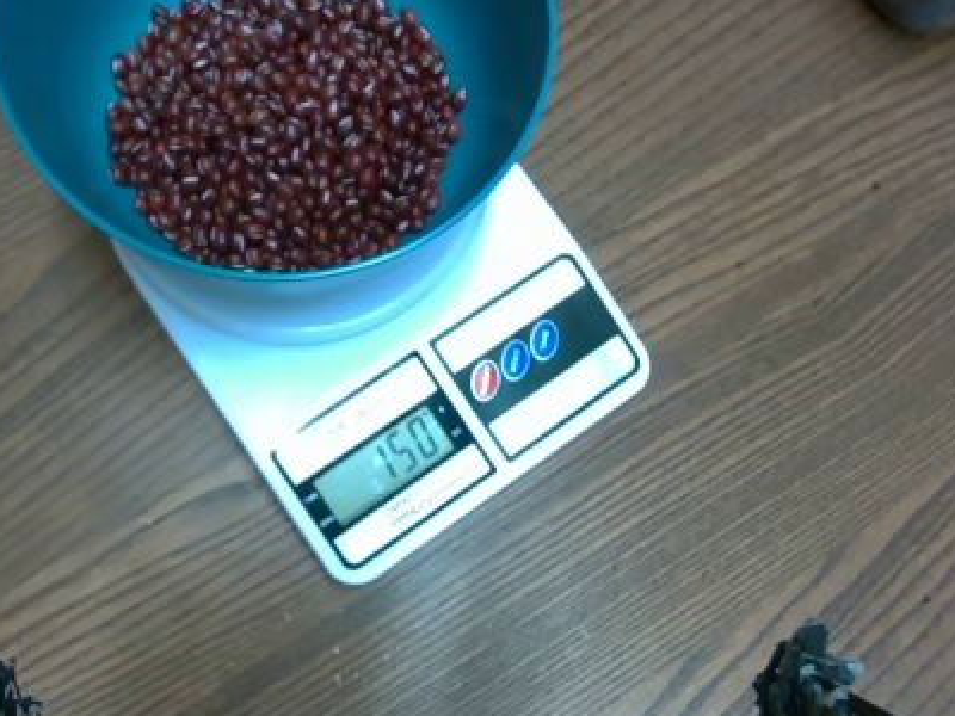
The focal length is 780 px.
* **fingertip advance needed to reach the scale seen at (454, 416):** 19.7 centimetres.
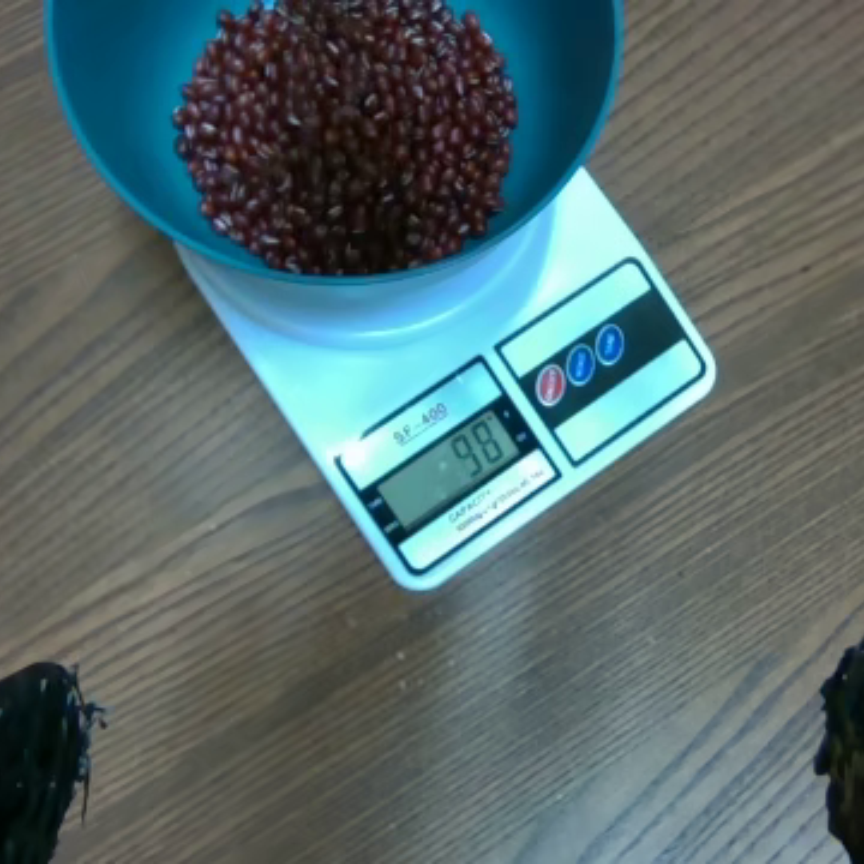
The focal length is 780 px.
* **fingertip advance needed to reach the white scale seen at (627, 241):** 23.8 centimetres.
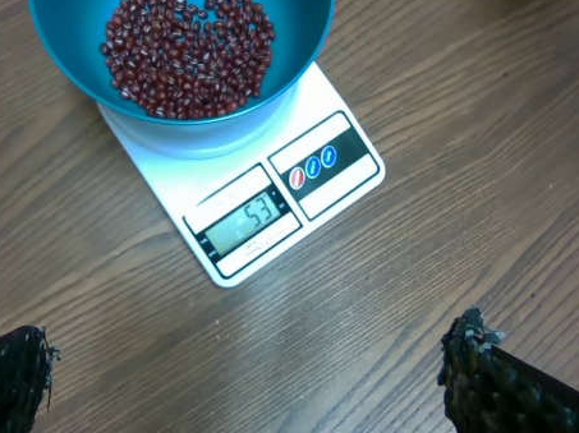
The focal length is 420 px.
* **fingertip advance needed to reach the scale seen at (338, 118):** 23.1 centimetres.
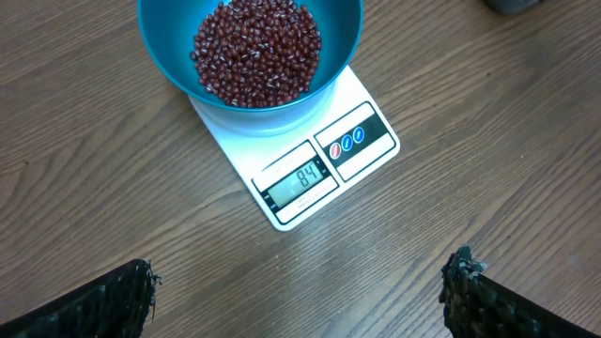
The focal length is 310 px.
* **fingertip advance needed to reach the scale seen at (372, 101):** 23.5 centimetres.
